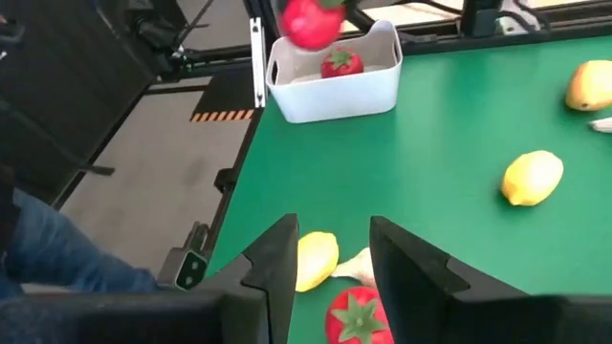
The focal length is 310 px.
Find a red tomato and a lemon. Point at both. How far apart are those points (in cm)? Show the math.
Red tomato: pixel (311, 23), depth ≈ 31.1 cm
Lemon: pixel (534, 172), depth ≈ 31.8 cm
Offset in the image plane ≈ 27.5 cm
Depth offset = 31.8 - 31.1 = 0.7 cm
Straight-line distance = √(offset in the image plane² + depth offset²) = √(27.5² + 0.7²) = 27.5 cm
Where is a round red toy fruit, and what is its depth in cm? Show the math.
Position in the image: (342, 63)
Edge pixels: (321, 64), (361, 58)
Apparent size = √((361 - 321)² + (64 - 58)²) = 40 px
Physical size ≈ 6.2 cm
Distance = focal length × physical size / apparent size = 310 × 6.2 / 40 = 48.0 cm
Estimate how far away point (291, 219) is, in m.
0.10
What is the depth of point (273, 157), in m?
0.47
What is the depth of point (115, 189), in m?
1.76
